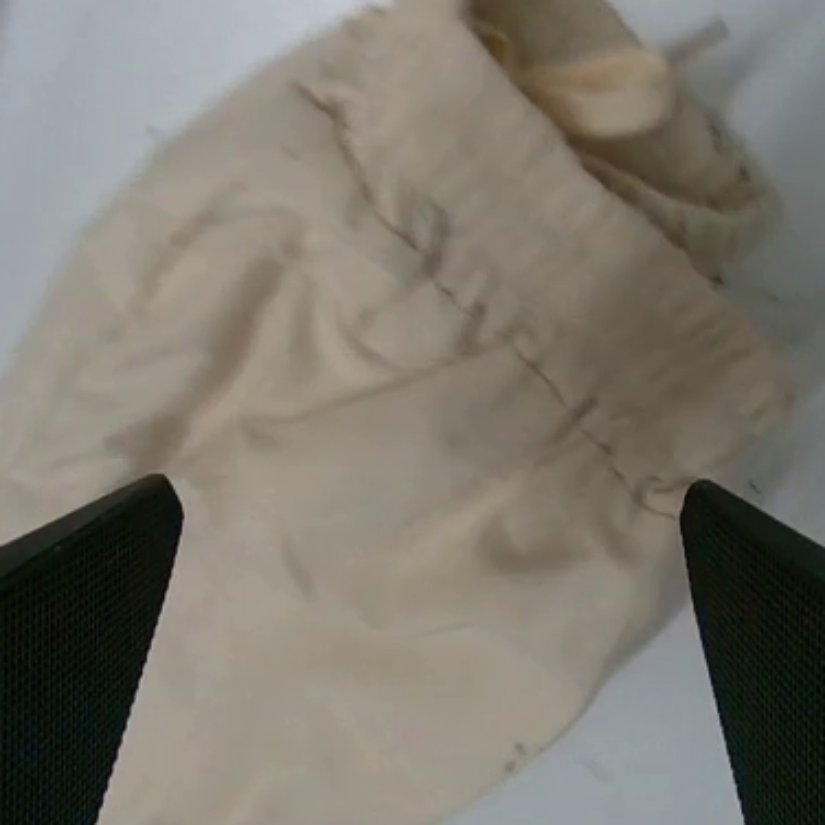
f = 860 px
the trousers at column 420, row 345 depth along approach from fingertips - 0.082 m
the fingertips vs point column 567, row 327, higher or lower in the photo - lower
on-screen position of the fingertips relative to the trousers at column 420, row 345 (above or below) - below
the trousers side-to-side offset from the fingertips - left 0.006 m
